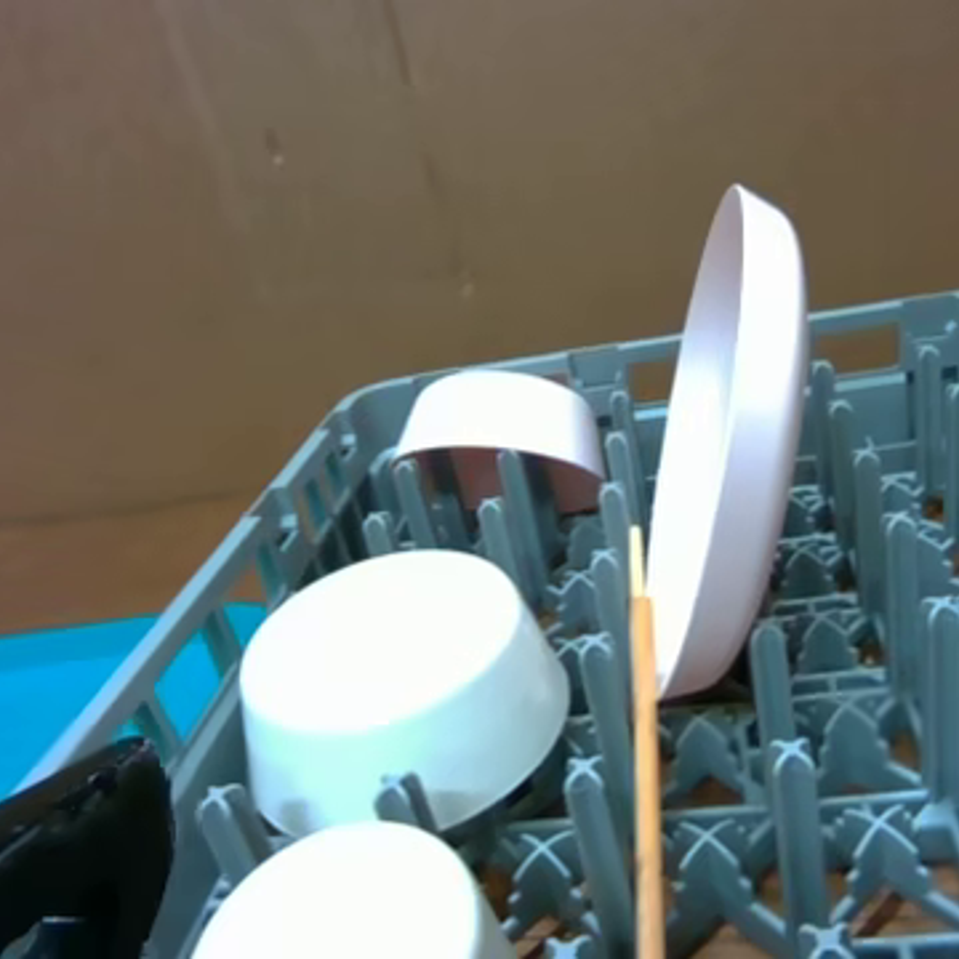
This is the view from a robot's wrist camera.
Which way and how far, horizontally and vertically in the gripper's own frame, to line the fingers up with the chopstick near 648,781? 0.8 in to the right, then 4.7 in down
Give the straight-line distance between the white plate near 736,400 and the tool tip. about 5.8 in
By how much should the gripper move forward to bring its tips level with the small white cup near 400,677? about 5.9 in
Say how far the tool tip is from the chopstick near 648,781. about 6.9 in
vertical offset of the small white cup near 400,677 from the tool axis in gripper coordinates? 4.0 in down
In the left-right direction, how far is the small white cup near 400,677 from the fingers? 2.3 in to the left
